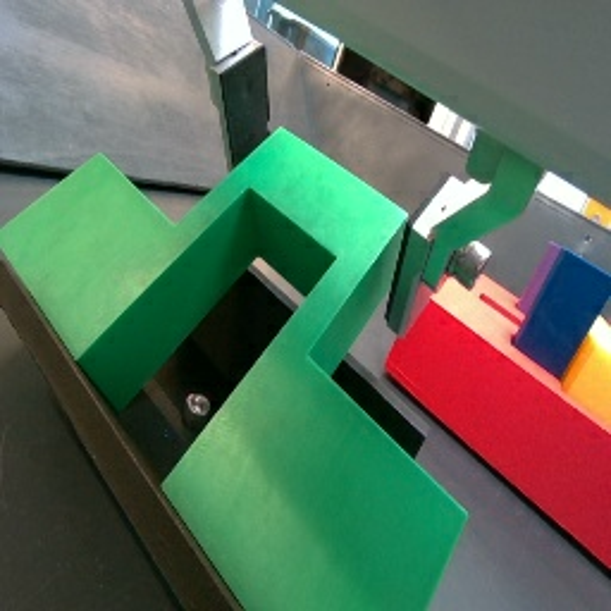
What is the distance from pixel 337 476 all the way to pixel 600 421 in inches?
7.73

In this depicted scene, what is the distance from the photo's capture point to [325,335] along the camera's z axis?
4.49 inches

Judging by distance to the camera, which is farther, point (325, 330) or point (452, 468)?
point (452, 468)

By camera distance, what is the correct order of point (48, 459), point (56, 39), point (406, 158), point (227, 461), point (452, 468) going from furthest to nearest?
1. point (406, 158)
2. point (56, 39)
3. point (452, 468)
4. point (48, 459)
5. point (227, 461)

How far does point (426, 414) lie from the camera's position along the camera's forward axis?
0.816 feet

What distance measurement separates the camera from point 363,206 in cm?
13.4

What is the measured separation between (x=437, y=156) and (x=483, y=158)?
480 millimetres

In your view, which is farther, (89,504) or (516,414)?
(516,414)

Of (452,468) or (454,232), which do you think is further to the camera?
(452,468)

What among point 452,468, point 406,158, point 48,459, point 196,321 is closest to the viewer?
point 48,459

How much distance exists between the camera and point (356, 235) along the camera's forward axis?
0.13m

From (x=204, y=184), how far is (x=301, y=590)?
1.093 feet

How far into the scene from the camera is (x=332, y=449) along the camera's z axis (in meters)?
0.10

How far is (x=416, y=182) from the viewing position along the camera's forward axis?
537mm

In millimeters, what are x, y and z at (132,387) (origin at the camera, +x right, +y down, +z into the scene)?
(-59, 22, 132)

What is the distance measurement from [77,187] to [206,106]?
0.28 meters

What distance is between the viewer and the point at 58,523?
0.343 feet

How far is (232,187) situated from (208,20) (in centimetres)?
4.3

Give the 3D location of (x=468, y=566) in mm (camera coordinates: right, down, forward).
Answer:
(76, 88, 166)

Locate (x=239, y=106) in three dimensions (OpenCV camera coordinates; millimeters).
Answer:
(-23, -58, 144)

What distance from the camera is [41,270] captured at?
12.3cm

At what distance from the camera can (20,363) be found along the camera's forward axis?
0.14m
